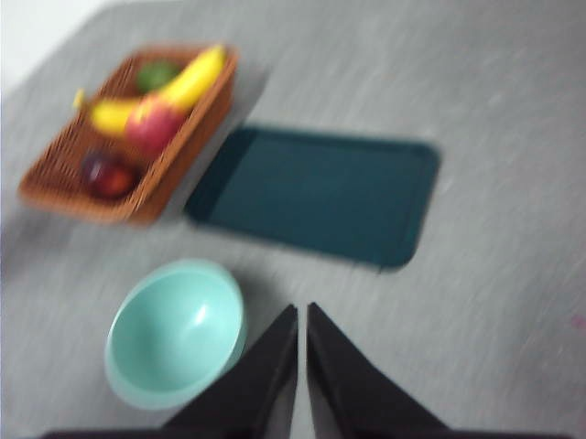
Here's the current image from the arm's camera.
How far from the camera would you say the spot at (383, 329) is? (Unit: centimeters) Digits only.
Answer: 35.6
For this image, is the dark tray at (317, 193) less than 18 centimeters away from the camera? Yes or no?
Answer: no
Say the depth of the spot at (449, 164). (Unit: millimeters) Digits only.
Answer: 435
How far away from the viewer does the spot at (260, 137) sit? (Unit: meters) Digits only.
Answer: 0.526
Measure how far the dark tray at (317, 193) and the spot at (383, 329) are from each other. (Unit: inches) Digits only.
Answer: 6.5
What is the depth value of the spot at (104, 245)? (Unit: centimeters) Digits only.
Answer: 49.3
